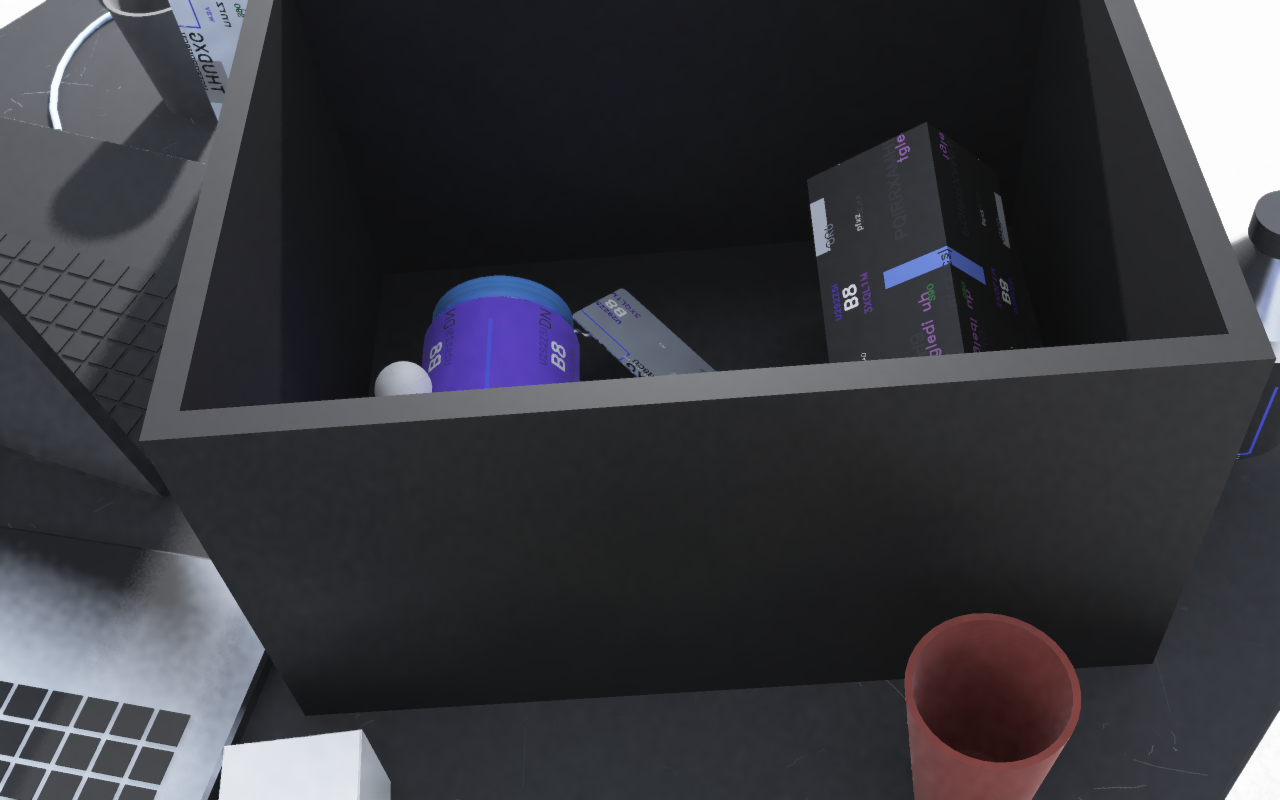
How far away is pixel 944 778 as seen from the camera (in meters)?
0.556

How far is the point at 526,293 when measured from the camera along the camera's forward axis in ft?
2.410

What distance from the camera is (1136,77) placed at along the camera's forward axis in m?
0.584

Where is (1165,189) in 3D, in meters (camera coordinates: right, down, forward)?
(0.205, -0.082, 0.554)

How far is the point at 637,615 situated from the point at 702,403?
148mm

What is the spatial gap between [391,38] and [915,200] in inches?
10.90

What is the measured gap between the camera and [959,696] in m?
0.606

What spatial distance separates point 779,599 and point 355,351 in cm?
29.6

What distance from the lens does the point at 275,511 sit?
1.793 feet

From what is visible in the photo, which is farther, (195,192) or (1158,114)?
(195,192)

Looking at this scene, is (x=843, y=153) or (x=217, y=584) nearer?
(x=217, y=584)

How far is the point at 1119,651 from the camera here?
65.0 centimetres

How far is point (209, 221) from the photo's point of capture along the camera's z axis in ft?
1.901

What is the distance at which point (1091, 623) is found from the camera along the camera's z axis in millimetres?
629

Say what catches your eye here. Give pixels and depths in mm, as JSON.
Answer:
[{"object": "card", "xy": [638, 337], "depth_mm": 767}]

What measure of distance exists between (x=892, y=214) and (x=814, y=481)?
0.628 feet

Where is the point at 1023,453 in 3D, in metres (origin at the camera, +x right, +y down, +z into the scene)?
(0.142, 0.020, 0.528)
